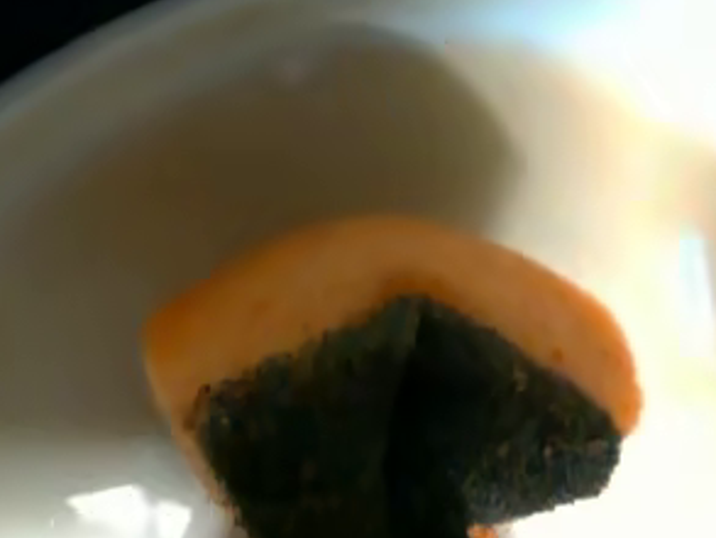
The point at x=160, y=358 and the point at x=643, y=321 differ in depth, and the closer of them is the point at x=160, y=358.
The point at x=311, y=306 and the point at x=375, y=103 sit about 2.7 cm from each other.
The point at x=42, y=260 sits 8.9 cm from the camera.
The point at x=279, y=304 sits 8.6 cm from the camera.
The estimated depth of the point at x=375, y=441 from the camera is 7.7 cm.
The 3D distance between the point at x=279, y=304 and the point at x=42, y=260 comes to 2.7 cm.
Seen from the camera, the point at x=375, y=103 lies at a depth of 9.5 cm.
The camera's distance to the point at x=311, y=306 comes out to 8.4 cm.
